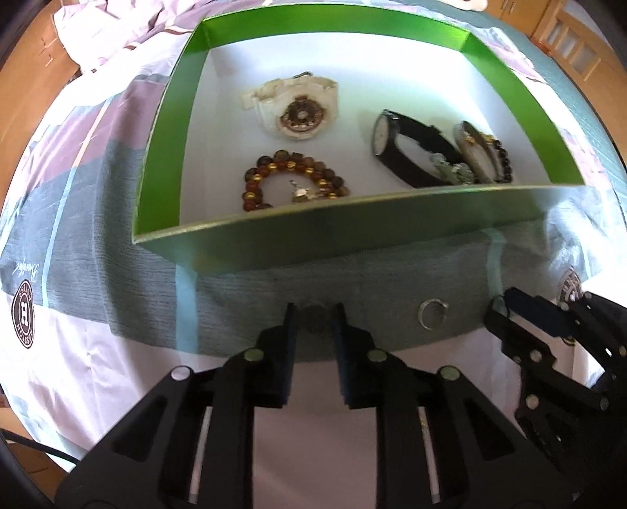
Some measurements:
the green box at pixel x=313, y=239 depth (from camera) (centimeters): 9.8
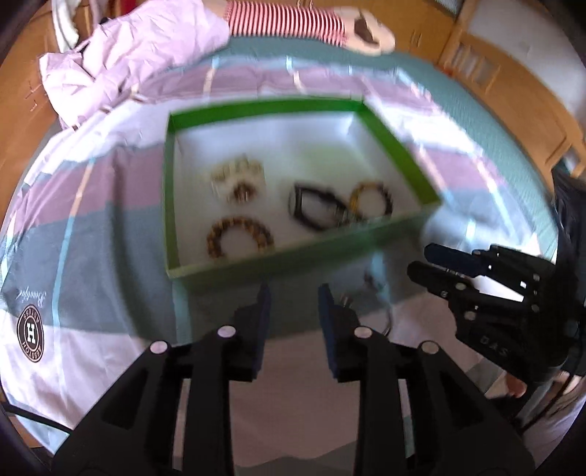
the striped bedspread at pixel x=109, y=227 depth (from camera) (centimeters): 19.6
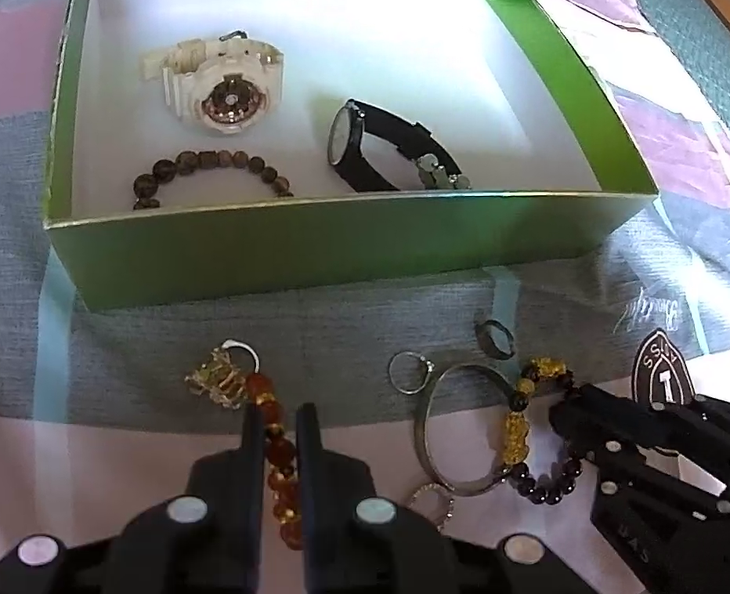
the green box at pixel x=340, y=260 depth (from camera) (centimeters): 19.2
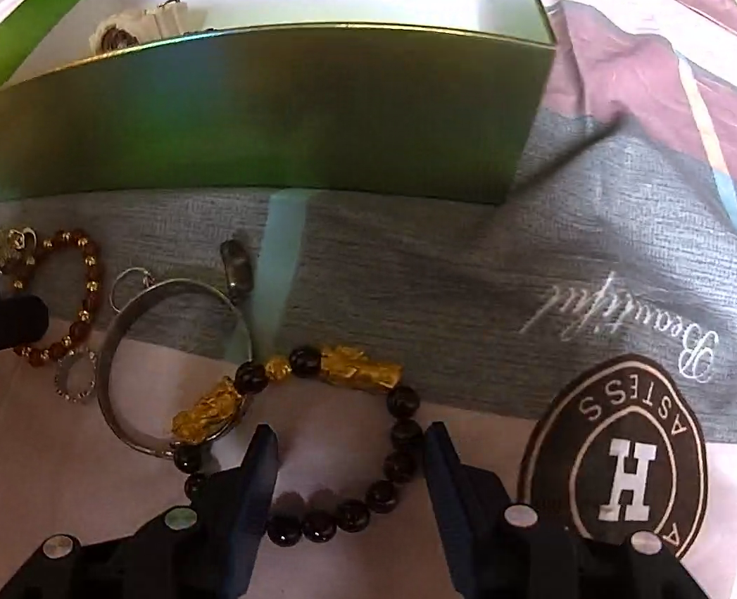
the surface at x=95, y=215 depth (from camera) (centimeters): 16.3
